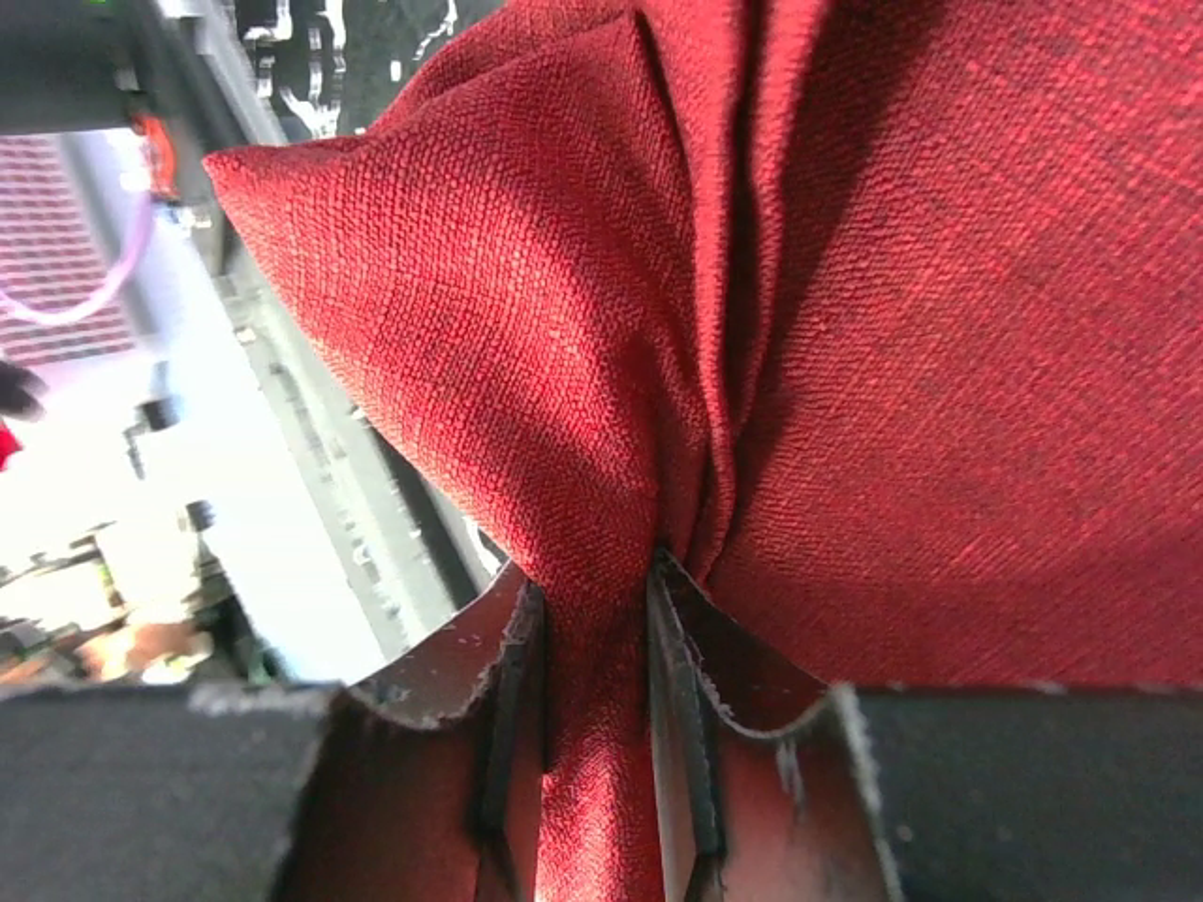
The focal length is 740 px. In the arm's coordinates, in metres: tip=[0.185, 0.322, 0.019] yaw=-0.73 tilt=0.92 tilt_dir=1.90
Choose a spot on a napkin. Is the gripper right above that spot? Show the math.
Napkin: pixel (602, 698)
Spot straight below the gripper: (614, 548)
Offset right in the picture ~ 0.025 m
Offset up in the picture ~ -0.007 m
Picture right, in the arm's axes = (cos(yaw), sin(yaw)) = (cos(-0.73), sin(-0.73)) = (0.745, -0.667)
Picture up, in the arm's axes = (-sin(yaw), cos(yaw)) = (0.667, 0.745)
Move = offset right * picture right + offset up * picture up = 0.025 * (0.745, -0.667) + (-0.007) * (0.667, 0.745) = (0.014, -0.022) m
Target = tip + move = (0.185, 0.322) + (0.014, -0.022) = (0.199, 0.300) m
Length of the move = sqrt(0.014**2 + (-0.022)**2) = 0.026 m
Lined up (within 0.02 m)? 0.026 >= 0.02, so no
